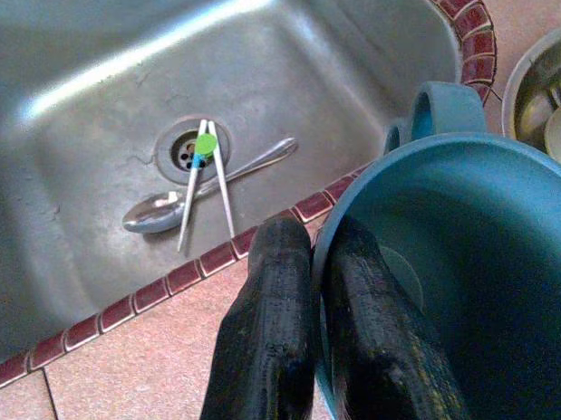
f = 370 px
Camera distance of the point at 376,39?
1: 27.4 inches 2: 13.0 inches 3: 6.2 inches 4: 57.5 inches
2: 13.0 inches
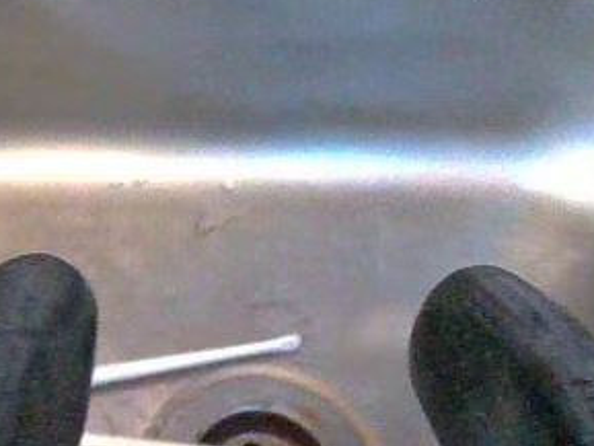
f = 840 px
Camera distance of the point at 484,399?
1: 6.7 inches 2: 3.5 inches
2: 3.5 inches
